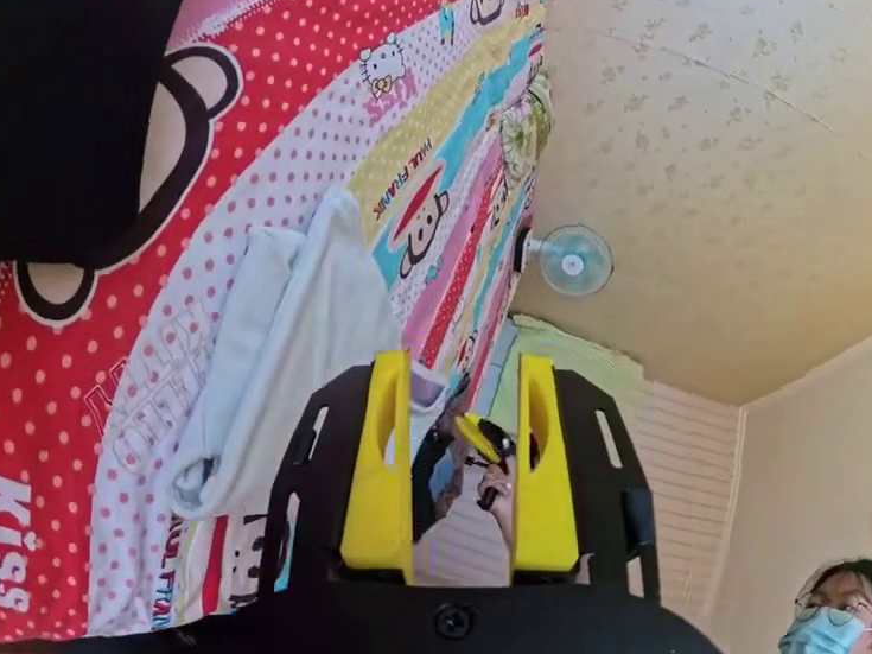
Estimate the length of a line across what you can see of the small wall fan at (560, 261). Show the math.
Physical size ≈ 31.7 cm
Endpoints: (549, 285), (580, 224)
Size in the image = sqrt((580 - 549)^2 + (285 - 224)^2) = 68 px
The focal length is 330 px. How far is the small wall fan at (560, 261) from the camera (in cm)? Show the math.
Distance from the camera = focal length * physical size / size in the image = 330 * 31.7 / 68 = 153.8 cm
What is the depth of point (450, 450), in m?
1.084
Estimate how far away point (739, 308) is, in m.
1.557
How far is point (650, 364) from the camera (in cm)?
249.4
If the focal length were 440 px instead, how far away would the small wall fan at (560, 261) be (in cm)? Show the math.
Distance from the camera = focal length * physical size / size in the image = 440 * 31.7 / 68 = 205.1 cm
